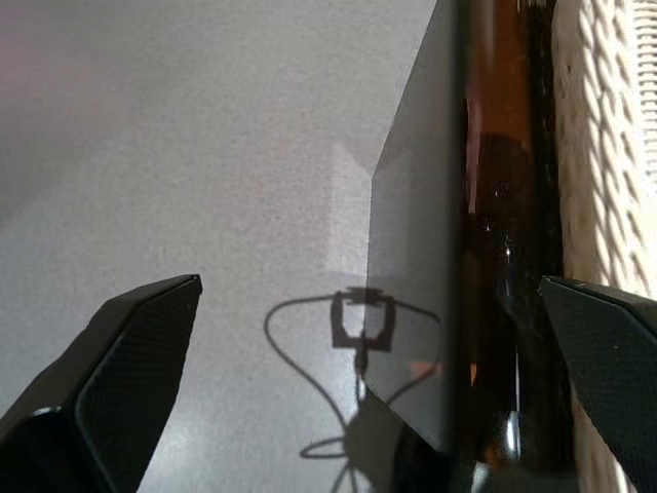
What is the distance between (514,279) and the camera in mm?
166

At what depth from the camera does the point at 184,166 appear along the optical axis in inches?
24.50

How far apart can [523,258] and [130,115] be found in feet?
2.213

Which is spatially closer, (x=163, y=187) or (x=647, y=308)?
(x=647, y=308)

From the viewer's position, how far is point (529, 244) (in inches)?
6.56

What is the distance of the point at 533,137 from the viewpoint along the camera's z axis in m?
0.174

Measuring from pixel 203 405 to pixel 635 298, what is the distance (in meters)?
0.552

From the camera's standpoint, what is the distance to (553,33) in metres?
0.176

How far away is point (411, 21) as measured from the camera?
60.4 cm

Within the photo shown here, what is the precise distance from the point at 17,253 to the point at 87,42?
1.272 feet

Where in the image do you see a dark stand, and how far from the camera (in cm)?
(503, 258), 17.0 cm

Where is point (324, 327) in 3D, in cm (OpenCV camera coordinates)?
(-0.1, 10.3, 54.1)

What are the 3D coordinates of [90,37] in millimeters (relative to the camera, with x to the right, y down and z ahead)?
(-418, -380, 709)

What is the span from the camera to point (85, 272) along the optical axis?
24.03 inches

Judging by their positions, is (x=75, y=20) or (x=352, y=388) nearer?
(x=352, y=388)

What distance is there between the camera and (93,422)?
6.3 centimetres

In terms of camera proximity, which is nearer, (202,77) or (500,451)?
(500,451)

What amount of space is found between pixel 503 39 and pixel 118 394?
0.211 meters
